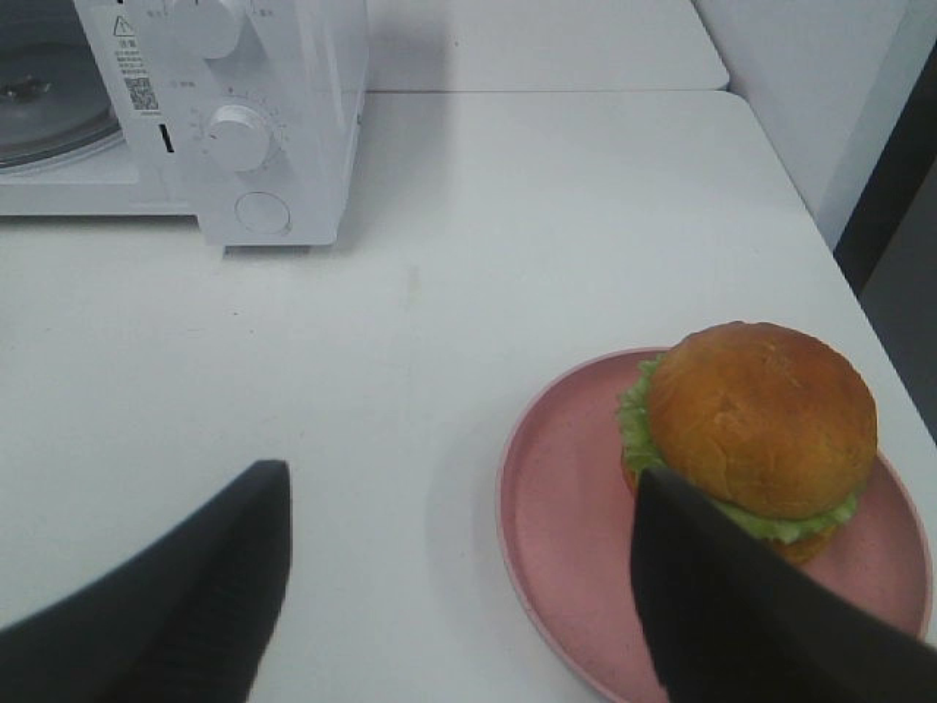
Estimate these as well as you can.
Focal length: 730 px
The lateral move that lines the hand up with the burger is 12 cm to the right.
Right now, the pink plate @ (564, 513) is 25 cm from the gripper tips.
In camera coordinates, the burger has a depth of 30 cm.
